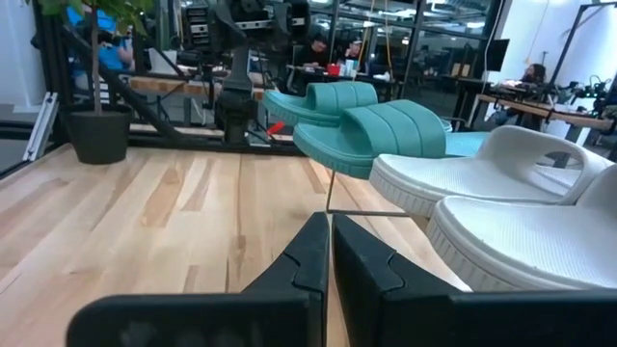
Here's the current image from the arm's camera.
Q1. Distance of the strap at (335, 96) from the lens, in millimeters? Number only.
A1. 370

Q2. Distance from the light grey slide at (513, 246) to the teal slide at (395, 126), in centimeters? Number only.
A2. 16.5

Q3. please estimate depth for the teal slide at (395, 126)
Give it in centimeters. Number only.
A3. 30.1

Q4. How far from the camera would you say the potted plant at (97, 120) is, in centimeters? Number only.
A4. 56.1

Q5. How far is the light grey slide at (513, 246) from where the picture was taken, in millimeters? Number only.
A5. 159

